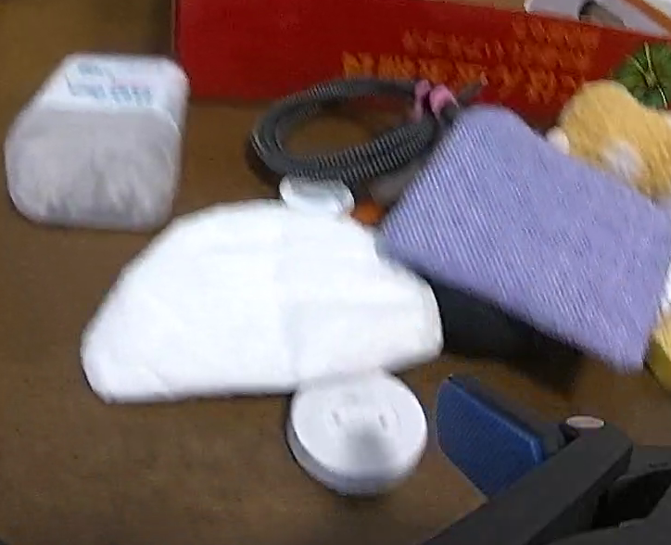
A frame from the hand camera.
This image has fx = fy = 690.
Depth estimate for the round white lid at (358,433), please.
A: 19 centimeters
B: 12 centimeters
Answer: A
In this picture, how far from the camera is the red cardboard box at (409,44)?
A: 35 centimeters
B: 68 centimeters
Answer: A
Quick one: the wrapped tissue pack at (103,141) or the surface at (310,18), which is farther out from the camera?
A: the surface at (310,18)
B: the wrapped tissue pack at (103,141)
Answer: A
